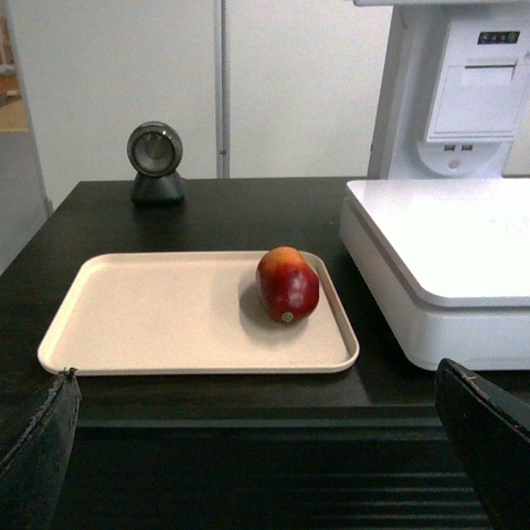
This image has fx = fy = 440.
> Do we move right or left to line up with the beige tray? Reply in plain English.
It's left for the beige tray.
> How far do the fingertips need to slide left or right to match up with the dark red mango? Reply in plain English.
For the dark red mango: 6.6 cm right.
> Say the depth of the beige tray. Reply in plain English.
I'd estimate 47.3 cm.
